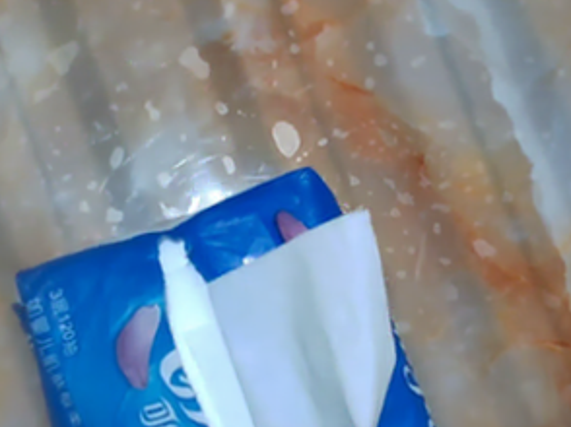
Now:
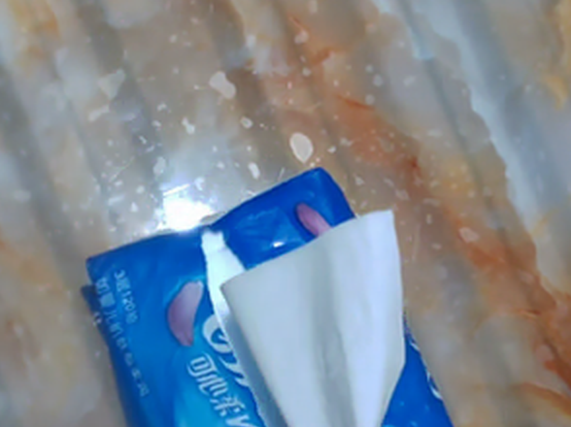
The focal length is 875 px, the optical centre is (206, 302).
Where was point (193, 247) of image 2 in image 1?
[148, 259]
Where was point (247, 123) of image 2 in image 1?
[222, 109]
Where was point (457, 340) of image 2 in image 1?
[467, 375]
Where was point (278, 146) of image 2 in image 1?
[258, 137]
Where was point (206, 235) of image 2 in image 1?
[165, 244]
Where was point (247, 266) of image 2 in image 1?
[211, 280]
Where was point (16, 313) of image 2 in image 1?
out of view
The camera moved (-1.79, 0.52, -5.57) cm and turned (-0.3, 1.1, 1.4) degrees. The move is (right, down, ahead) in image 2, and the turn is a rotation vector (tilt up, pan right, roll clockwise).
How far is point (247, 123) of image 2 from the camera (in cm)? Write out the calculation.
Same point in image 1: (222, 109)
Lens distortion: small
Without the rotation = (222, 109) rotated by (0.3, -1.1, -1.4) degrees = (200, 104)
Parallax in x = 200 − 247 = -47 px
Pixels from centre = 200 − 206 = -6 px
Depth = (focal length × move right − pixels from centre × move ahead) ÷ parallax = (875 × (-1.79) − (-6) × (-5.57)) ÷ (-47) = (-1566.25 − 33.42) ÷ (-47) = -1599.67 ÷ (-47) = 34.0 cm
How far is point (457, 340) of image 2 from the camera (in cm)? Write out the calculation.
Same point in image 1: (467, 375)
Lens distortion: small
Without the rotation = (467, 375) rotated by (0.3, -1.1, -1.4) degrees = (450, 364)
Parallax in y = 364 − 340 = 24 px
Pixels from centre = 364 − 302 = 62 px
Depth = (focal length × move down − pixels from centre × move ahead) ÷ parallax = (875 × 0.52 − 62 × (-5.57)) ÷ 24 = (455 − (-345.34)) ÷ 24 = 800.34 ÷ 24 = 33.3 cm
